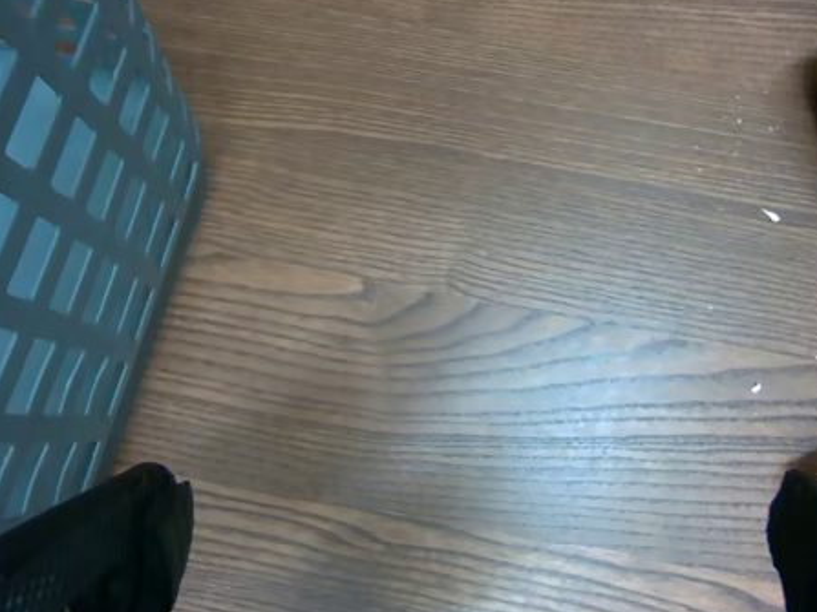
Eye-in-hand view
The TCP must translate sideways to align with the grey basket seen at (6, 234), by 13.4 centimeters to the left.
The remaining forward travel before the fingers are even with the grey basket seen at (6, 234) is 9.1 centimeters.
Seen from the wrist camera, the grey basket seen at (6, 234) sits off the gripper axis vertically, at 1.1 centimeters up.
